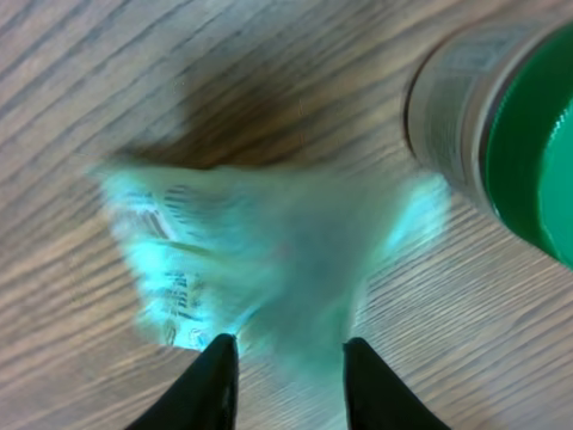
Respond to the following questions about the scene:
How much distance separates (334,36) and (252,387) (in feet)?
0.588

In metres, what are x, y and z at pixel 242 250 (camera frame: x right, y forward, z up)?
(-0.019, 0.173, -0.016)

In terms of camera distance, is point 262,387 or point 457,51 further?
point 262,387

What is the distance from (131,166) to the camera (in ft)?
0.527

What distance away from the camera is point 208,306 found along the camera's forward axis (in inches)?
7.34

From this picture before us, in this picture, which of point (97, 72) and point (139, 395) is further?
point (139, 395)

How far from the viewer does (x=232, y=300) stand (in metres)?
0.186

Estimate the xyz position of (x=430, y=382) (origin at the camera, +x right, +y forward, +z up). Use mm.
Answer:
(83, 222, -97)

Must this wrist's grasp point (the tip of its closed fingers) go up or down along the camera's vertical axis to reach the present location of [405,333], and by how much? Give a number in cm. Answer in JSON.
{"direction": "down", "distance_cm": 2.9}

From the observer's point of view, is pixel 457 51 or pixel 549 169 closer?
pixel 549 169

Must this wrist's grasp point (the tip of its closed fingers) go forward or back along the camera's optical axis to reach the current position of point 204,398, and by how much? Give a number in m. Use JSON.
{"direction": "back", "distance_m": 0.030}

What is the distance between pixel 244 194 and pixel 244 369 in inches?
3.96

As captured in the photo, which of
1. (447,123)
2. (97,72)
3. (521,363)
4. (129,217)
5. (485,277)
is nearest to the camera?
(447,123)

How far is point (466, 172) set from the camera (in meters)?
0.115

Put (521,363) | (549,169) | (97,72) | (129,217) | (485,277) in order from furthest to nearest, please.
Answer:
(521,363)
(485,277)
(129,217)
(97,72)
(549,169)

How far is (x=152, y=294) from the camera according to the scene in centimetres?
18.4

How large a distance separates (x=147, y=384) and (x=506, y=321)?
0.643 ft

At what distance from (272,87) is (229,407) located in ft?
0.377

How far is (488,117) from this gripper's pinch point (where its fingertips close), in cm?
7.9

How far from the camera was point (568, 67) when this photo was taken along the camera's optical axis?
0.082 meters

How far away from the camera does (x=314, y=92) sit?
0.155 m

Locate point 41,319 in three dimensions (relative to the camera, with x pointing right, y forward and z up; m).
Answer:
(-0.116, 0.185, -0.050)

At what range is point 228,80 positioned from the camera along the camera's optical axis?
151 millimetres

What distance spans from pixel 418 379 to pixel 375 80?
0.548 ft

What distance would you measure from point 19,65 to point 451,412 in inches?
11.04

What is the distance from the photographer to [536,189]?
8.5cm

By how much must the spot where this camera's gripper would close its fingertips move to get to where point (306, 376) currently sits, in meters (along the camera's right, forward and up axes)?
(0.009, 0.117, -0.054)
